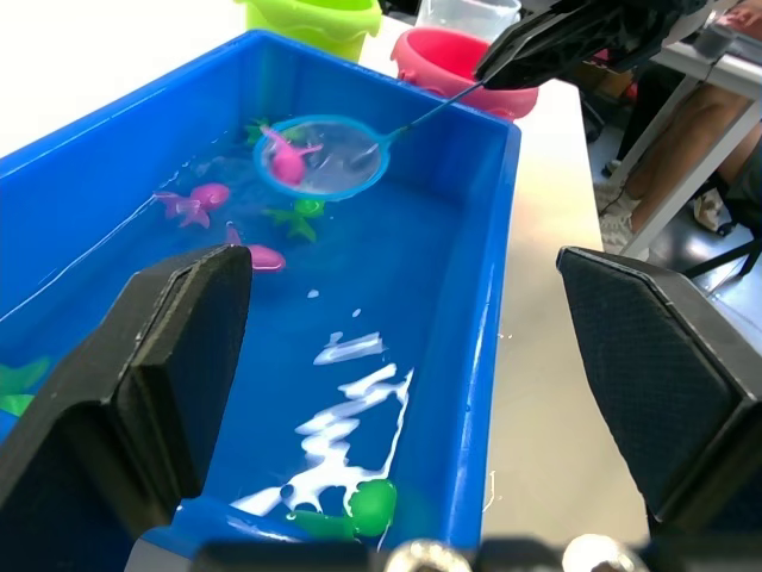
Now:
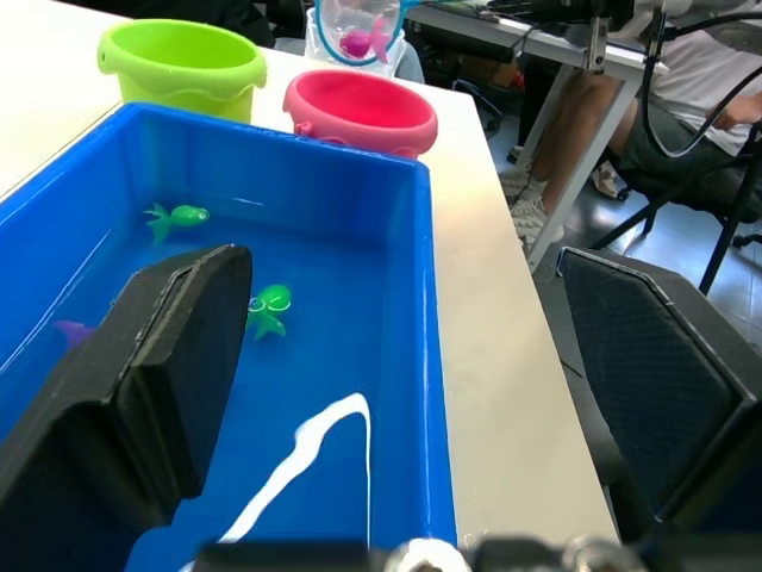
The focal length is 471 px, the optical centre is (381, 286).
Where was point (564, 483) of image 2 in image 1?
[601, 455]
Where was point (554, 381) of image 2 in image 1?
hidden
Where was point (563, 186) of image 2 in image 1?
[657, 207]
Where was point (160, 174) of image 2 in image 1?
[267, 100]
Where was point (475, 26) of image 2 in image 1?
hidden
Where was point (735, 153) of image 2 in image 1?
out of view
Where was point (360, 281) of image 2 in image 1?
[433, 231]
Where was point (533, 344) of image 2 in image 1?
hidden
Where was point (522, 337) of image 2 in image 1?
hidden
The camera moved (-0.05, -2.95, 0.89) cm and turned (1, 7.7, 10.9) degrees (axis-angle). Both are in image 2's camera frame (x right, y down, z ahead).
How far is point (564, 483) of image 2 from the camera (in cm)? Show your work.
In image 1: (601, 455)
Lens distortion: small
Corrected for the turn = (601, 455) rotated by (-1, -7.7, -10.9) degrees = (556, 418)
Parallax in y = 418 - 483 = -65 px
Pixels from centre = 418 - 286 = 132 px
Depth = (focal length * move down - pixels from centre * move ahead) / parallax = (471 * (-2.95) - 132 * 0.89) / (-65) = (-1389.45 - 117.48) / (-65) = -1506.93 / (-65) = 23.2 cm
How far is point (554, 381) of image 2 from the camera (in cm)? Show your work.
In image 1: hidden, so can't triangulate
Depth by eye ≈ 28.5 cm
